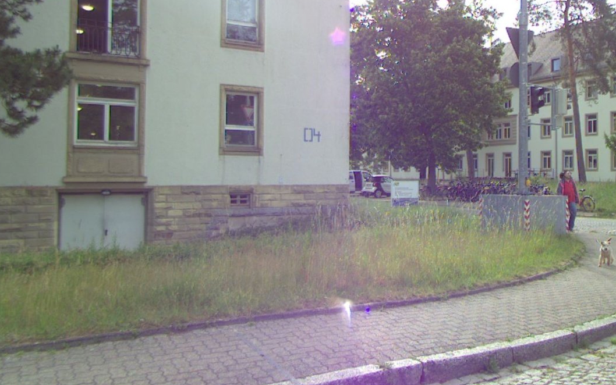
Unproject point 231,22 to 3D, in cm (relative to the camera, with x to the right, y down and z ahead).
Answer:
(-260, -562, 1958)

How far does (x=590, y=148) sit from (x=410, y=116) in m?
35.7

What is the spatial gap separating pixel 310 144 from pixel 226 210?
149 inches

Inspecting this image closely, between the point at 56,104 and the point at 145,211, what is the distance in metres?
3.99

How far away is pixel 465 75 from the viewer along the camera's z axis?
105 feet

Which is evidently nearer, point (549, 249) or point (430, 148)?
point (549, 249)

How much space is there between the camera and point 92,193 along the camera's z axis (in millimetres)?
17965

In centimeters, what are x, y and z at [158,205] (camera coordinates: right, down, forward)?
(-462, 37, 1842)

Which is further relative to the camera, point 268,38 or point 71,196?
point 268,38

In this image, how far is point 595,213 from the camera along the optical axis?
19851mm

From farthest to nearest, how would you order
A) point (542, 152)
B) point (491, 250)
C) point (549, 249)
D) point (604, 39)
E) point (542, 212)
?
point (542, 152), point (604, 39), point (542, 212), point (549, 249), point (491, 250)

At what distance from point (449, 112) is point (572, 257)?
28.1 metres

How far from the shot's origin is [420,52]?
3202 cm

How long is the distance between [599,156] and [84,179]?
172 feet

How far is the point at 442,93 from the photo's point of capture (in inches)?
1275

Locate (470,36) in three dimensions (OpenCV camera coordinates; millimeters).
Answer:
(9448, -8688, 32238)

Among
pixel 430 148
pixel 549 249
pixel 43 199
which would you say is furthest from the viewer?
pixel 430 148

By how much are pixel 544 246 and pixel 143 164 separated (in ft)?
41.0

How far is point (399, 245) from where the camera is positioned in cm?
816

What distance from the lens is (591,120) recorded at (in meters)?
58.1

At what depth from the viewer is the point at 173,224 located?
18594 millimetres

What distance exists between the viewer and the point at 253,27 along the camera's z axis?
64.6ft

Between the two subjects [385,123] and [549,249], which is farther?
[385,123]
